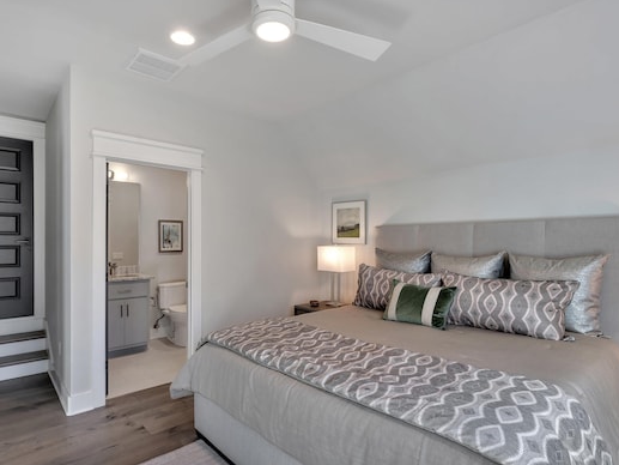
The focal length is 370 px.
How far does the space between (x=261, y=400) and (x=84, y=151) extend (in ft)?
7.39

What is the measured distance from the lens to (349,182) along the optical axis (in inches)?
169

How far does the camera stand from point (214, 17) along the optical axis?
2.13m

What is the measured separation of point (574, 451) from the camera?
1240 mm

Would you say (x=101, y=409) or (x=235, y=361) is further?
(x=101, y=409)

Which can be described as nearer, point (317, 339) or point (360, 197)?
point (317, 339)

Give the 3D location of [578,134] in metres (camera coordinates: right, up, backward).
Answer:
(1.90, 0.69, -2.75)

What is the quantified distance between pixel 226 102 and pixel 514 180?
8.50 feet

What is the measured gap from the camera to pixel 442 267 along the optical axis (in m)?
3.16

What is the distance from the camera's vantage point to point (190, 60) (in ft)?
6.64

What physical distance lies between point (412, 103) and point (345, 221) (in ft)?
5.29

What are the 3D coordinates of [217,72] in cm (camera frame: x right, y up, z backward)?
(-71, 123, -283)

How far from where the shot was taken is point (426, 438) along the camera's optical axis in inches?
50.7

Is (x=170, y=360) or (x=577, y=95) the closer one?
(x=577, y=95)

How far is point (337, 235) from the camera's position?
14.6 ft

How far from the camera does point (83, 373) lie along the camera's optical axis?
2.70 meters

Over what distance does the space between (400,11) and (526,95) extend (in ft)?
3.80

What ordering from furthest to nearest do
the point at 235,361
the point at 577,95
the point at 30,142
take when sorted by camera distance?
1. the point at 30,142
2. the point at 577,95
3. the point at 235,361

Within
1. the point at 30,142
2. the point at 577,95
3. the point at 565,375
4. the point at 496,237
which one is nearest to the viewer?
the point at 565,375

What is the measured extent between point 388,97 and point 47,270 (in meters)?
3.85

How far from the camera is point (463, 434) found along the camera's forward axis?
122 cm

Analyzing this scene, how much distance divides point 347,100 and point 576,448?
2.88 meters

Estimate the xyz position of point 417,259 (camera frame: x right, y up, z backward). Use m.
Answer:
(0.96, -0.25, -3.39)
